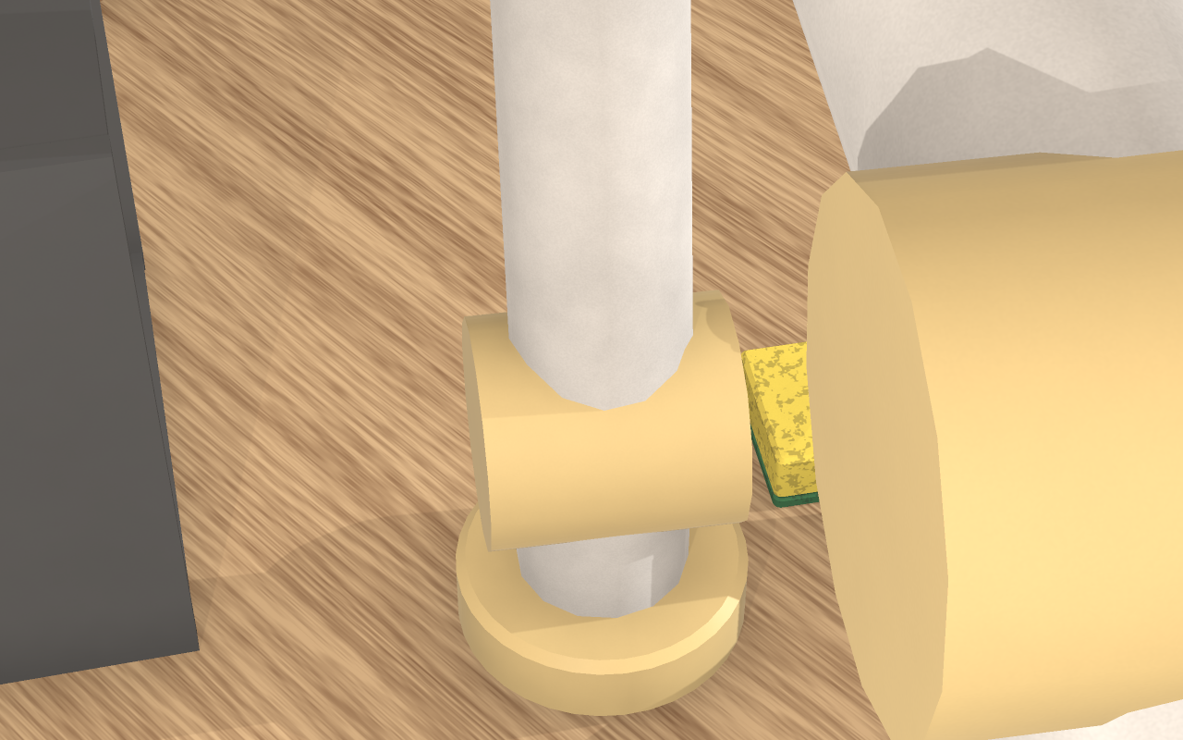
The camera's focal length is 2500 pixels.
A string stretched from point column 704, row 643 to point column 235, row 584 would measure 203 mm.
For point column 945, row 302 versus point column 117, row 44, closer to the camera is point column 945, row 302.
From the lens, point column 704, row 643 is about 986 mm away.
